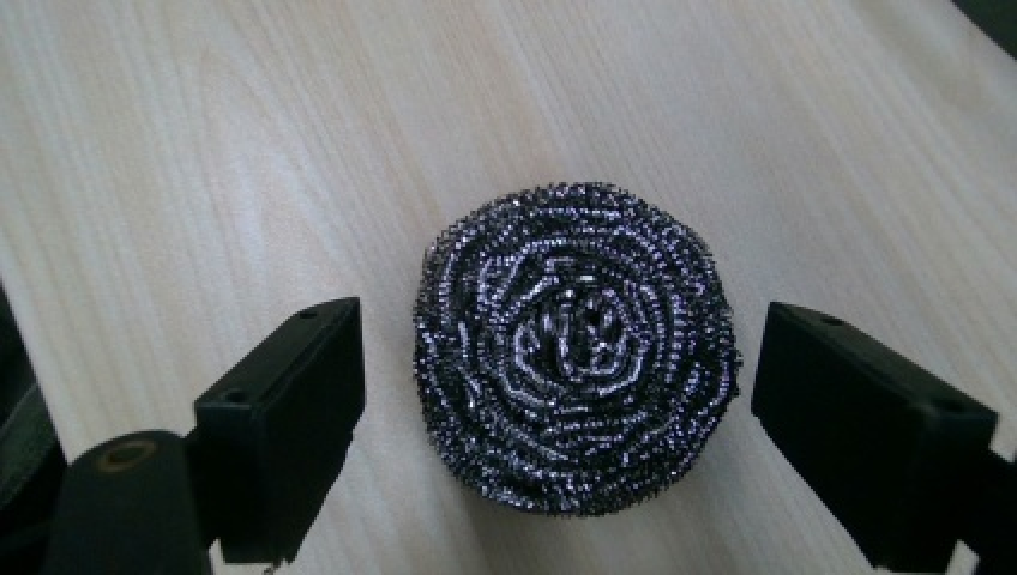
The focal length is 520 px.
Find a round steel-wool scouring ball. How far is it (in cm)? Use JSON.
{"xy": [576, 360], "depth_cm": 8.5}
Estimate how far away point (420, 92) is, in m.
0.130
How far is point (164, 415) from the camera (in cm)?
12.5
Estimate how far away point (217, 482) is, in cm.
6.3
